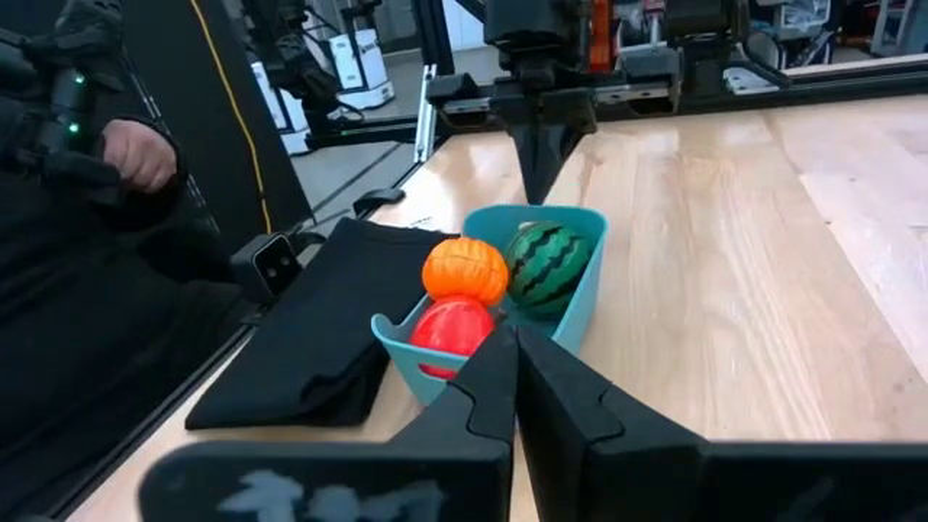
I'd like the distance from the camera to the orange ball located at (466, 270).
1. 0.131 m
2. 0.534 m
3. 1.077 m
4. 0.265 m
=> 4
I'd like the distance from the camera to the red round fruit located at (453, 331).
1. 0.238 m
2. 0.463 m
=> 1
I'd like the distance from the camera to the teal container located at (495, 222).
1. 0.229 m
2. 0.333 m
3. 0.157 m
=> 2
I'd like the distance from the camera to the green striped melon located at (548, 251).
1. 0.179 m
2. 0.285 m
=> 2
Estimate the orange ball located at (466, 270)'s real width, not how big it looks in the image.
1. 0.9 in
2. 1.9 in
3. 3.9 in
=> 2
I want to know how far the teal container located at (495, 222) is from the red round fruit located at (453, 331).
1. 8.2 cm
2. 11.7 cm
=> 2
